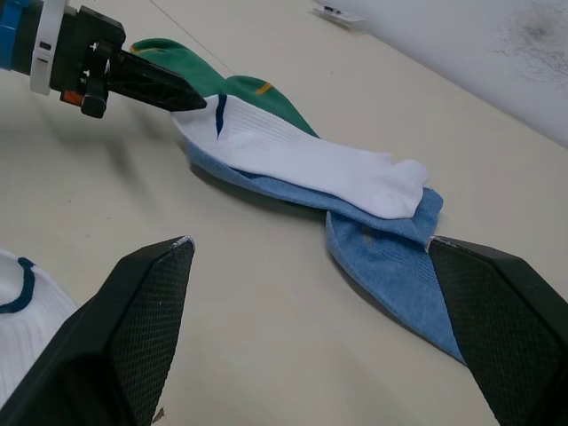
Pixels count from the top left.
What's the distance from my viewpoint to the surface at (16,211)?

roughly 21.3 cm

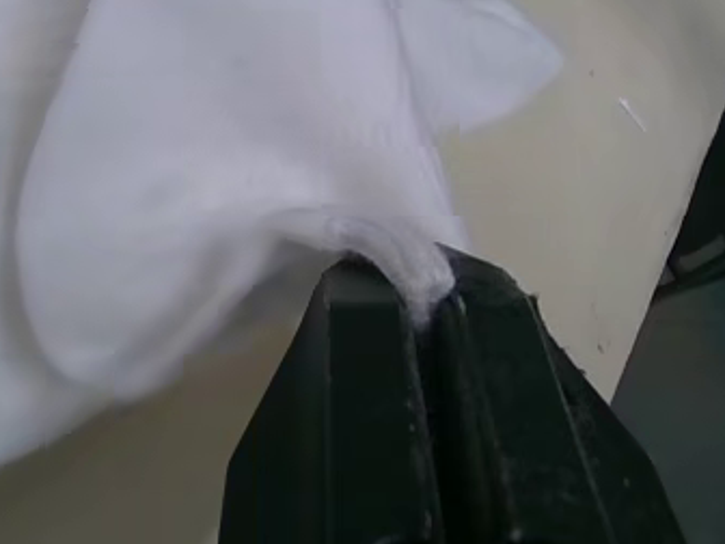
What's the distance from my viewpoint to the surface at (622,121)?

roughly 27.7 cm

